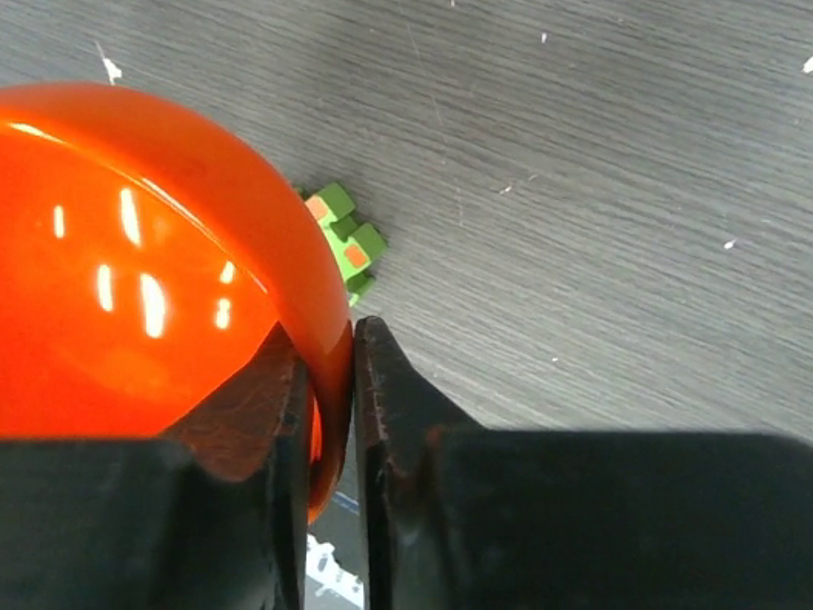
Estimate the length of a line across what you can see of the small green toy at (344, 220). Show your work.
Actual size ≈ 4.6 cm
Endpoints: (329, 185), (372, 283)
Size in pixels = √((372 − 329)² + (283 − 185)²) = 107 px
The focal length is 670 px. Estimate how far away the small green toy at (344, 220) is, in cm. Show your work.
Depth = focal length × actual size ÷ size in pixels = 670 × 4.6 ÷ 107 = 28.8 cm
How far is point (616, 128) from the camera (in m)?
0.23
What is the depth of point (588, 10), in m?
0.22
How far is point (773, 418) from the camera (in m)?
0.24
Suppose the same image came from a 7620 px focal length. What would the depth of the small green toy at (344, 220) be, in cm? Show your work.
Depth = focal length × actual size ÷ size in pixels = 7620 × 4.6 ÷ 107 = 327.6 cm
